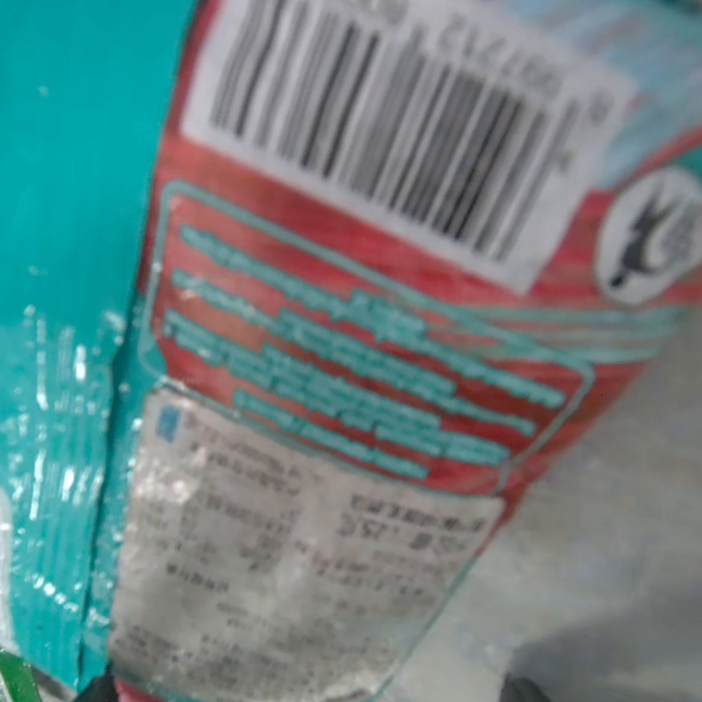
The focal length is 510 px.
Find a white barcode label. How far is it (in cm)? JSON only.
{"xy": [382, 92], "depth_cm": 4.5}
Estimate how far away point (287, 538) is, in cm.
6.9
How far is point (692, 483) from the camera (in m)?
0.07
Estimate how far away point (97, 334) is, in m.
0.06
